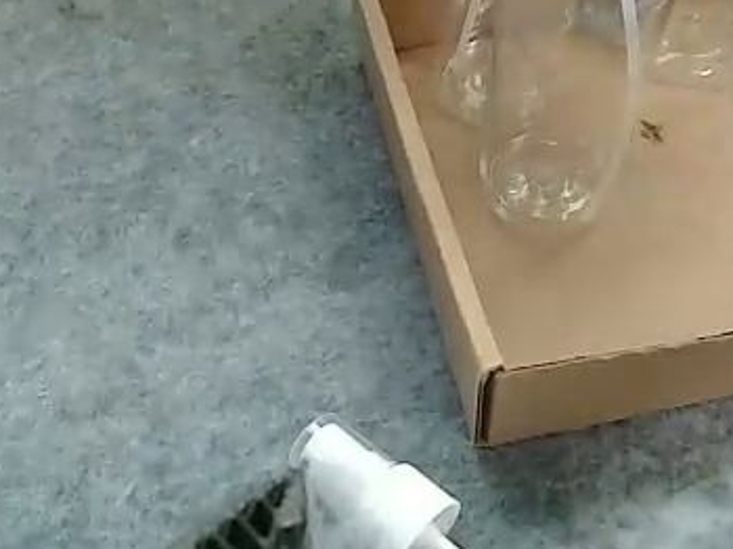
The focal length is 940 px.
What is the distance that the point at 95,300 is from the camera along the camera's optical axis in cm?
27.7

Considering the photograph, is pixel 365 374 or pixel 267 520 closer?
pixel 267 520

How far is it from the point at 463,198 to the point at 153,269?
0.10m

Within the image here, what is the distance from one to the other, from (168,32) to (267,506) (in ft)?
0.82

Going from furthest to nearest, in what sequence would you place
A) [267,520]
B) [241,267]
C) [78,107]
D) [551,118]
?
[78,107] → [241,267] → [551,118] → [267,520]

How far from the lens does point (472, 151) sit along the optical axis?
0.983 feet

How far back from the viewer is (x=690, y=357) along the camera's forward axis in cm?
22.1

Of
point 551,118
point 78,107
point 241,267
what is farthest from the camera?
point 78,107

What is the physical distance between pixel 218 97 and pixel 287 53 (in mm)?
29

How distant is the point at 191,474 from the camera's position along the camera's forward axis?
0.24m

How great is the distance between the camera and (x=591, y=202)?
28.3 centimetres

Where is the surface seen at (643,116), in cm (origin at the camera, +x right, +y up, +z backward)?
(8.7, 4.9, -30.3)

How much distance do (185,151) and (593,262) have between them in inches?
5.22

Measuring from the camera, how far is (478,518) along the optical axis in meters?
0.23

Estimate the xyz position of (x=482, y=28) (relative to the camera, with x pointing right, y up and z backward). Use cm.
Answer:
(3.7, 7.9, -31.5)

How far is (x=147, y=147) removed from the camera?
30.9cm

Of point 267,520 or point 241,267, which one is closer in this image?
point 267,520

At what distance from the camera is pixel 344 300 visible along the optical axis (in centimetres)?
27.2

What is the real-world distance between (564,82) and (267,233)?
9.8 centimetres

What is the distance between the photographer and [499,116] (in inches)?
10.57

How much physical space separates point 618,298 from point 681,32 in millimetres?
107

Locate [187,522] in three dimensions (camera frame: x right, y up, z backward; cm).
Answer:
(-4.6, -6.3, -23.7)

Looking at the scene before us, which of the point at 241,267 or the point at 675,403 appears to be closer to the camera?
the point at 675,403
